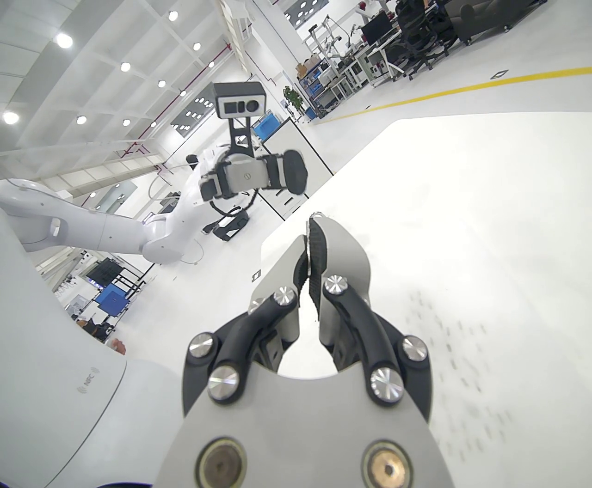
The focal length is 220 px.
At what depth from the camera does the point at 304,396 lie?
0.182ft

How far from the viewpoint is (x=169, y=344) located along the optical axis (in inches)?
101.72

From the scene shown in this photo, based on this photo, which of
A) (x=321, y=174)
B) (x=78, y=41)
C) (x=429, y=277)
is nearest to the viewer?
(x=429, y=277)

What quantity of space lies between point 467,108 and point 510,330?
2432 millimetres

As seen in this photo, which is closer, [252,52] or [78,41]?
[78,41]

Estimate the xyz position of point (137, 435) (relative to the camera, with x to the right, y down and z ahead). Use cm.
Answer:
(-21.3, 27.0, 26.1)

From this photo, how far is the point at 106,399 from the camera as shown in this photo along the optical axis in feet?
0.905

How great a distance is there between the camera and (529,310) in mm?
170

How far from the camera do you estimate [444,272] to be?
24.8 centimetres

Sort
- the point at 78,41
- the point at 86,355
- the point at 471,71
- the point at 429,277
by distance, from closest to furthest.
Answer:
1. the point at 429,277
2. the point at 86,355
3. the point at 471,71
4. the point at 78,41

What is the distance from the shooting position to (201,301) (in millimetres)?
2897

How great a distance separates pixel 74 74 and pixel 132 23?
1210mm

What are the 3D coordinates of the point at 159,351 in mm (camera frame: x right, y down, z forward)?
(-1706, 1489, 2611)

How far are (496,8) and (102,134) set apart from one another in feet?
23.835

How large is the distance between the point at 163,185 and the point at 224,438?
6633mm

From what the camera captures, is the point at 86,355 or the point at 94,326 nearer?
the point at 86,355

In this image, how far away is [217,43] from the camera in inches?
216.13

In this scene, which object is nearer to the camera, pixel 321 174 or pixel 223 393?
pixel 223 393

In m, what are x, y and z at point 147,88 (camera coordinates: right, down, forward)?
(-3.377, -3.207, 4.717)

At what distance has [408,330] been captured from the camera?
0.230 metres

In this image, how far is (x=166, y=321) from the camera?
3191 millimetres

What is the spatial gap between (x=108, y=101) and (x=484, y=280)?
613.0 centimetres

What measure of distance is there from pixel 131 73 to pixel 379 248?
582.1 cm
